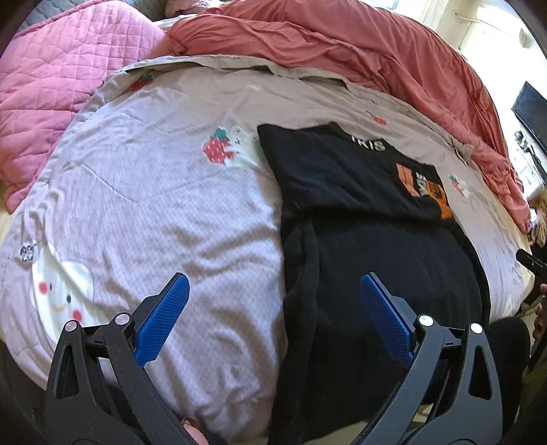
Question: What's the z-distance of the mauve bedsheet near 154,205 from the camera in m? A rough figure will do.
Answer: 0.20 metres

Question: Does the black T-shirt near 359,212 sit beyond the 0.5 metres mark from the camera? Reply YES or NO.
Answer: NO

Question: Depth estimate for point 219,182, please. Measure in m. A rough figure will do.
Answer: 0.24 metres

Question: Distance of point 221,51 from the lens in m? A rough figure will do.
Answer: 0.43 metres

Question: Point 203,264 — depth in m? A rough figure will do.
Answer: 0.18 metres

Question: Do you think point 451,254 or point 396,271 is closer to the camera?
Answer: Point 396,271

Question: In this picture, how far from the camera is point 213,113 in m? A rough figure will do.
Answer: 0.31 metres

